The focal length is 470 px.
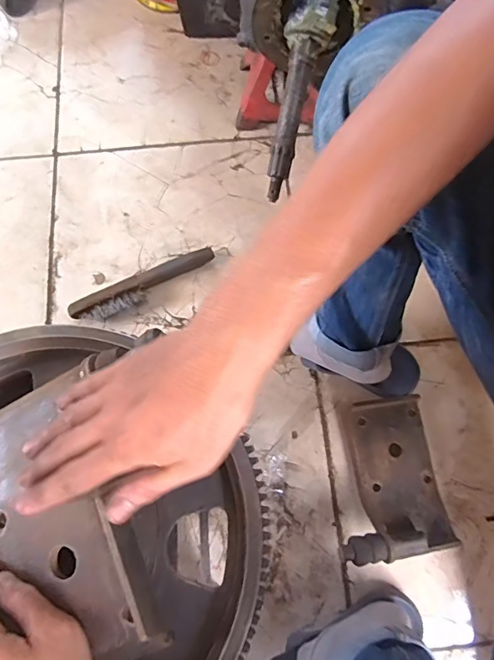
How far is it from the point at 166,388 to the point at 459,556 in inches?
21.97

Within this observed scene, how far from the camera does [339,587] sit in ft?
2.032

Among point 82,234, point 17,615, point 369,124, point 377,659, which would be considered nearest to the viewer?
point 369,124

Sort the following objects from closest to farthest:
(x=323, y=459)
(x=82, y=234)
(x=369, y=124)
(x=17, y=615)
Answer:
(x=369, y=124)
(x=17, y=615)
(x=323, y=459)
(x=82, y=234)

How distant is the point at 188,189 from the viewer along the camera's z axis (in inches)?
32.06

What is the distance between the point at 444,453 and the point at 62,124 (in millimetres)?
847

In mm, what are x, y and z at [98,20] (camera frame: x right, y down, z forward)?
(-295, -613, 935)

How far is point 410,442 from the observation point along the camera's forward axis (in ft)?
2.185

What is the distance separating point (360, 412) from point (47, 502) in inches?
18.59

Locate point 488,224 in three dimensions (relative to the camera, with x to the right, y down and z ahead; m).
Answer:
(0.172, -0.075, 0.337)

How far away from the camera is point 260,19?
1.701ft

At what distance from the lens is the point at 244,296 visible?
25.6cm

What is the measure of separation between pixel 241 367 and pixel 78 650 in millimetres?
202

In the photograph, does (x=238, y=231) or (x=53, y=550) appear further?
(x=238, y=231)

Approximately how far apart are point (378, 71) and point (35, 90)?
2.614ft

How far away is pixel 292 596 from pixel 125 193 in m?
0.671

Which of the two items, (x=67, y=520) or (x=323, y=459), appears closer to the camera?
(x=67, y=520)

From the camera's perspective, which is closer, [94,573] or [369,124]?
[369,124]

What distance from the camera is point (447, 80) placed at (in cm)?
24.0

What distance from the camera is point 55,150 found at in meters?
0.838

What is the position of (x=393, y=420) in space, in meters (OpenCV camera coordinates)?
(0.206, 0.128, 0.665)

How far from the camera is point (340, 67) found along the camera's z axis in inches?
13.00

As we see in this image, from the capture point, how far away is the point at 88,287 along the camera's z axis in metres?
0.753
